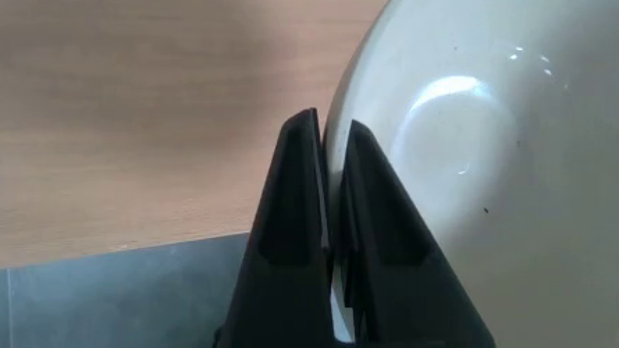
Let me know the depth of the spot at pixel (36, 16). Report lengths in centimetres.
Its depth is about 24 cm.

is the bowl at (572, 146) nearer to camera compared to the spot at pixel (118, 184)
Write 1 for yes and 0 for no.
1

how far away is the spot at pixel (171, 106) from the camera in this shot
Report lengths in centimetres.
The depth is 27 cm.

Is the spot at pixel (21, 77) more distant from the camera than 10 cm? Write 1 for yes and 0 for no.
1

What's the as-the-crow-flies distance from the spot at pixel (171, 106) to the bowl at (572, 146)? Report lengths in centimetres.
They're about 21 cm apart.

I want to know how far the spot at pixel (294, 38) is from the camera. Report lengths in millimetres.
The camera is 309 mm from the spot at pixel (294, 38).

